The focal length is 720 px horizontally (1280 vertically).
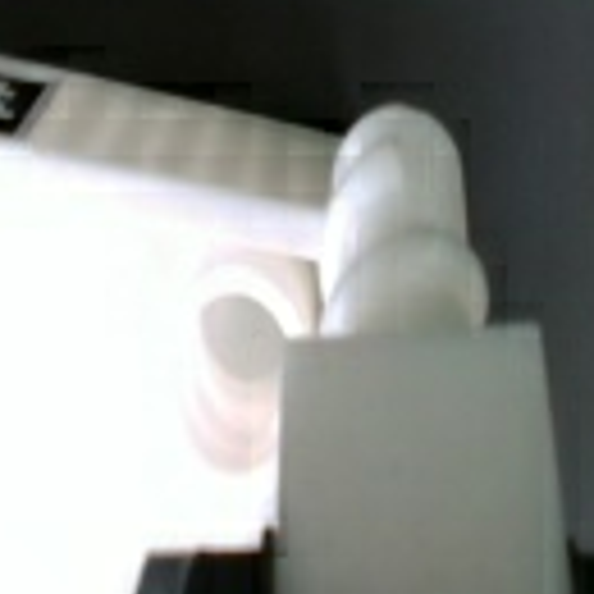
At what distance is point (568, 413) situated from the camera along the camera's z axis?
192mm

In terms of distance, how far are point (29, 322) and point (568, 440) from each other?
0.465 ft

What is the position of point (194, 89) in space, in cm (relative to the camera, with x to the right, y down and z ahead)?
(-2.4, -2.8, 17.4)

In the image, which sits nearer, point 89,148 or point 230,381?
point 89,148

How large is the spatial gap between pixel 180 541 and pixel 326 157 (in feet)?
0.25

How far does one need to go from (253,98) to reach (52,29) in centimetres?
4.6

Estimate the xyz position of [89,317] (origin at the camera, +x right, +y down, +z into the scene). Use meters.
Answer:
(-0.051, 0.003, 0.186)

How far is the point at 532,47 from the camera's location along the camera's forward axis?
0.17 metres

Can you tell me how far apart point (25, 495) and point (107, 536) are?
0.02 m

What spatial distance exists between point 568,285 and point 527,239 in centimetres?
1.4

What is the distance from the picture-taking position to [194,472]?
0.646 ft

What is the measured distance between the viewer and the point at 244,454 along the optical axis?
7.62 inches

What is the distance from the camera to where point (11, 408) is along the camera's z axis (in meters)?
0.19

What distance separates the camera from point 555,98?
172mm

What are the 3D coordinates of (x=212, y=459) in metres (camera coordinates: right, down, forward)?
(-0.022, 0.024, 0.195)

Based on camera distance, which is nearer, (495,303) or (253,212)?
(253,212)

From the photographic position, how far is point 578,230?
18.0 cm

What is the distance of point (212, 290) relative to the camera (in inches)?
7.17

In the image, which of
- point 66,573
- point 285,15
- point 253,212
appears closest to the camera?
point 253,212

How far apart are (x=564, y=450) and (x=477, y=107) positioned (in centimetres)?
6.2

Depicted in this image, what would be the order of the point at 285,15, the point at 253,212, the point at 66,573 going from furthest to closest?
the point at 66,573
the point at 285,15
the point at 253,212

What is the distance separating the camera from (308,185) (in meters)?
0.15
